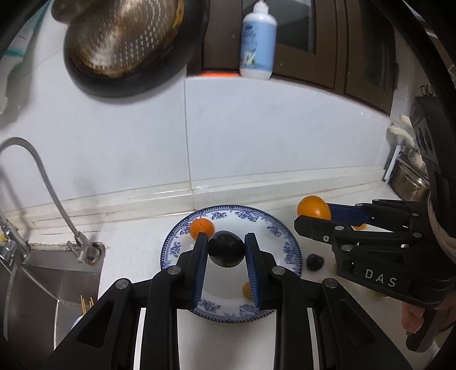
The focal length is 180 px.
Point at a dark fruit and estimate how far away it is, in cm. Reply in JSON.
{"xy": [227, 249], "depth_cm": 11.4}
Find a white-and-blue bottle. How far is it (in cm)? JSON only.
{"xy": [250, 59], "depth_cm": 22.8}
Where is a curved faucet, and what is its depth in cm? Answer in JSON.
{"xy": [87, 253], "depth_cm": 23.1}
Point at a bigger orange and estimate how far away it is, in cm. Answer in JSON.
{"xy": [312, 206], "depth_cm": 14.1}
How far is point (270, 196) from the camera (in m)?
0.38
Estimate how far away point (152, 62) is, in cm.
16.1
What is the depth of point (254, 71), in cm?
24.2
